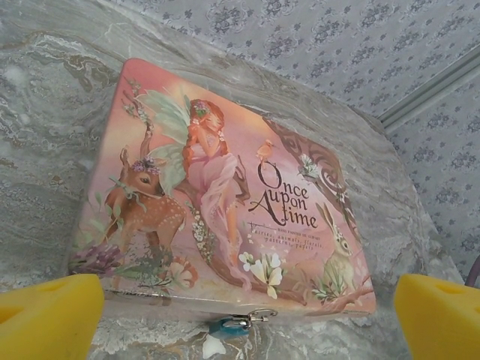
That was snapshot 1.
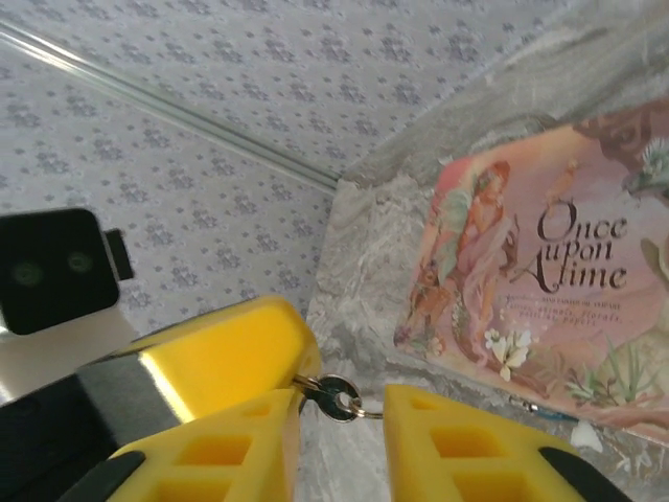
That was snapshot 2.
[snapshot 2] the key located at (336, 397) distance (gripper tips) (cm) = 1.7
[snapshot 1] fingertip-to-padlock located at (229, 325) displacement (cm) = left by 1.3, down by 11.3, forward by 7.6
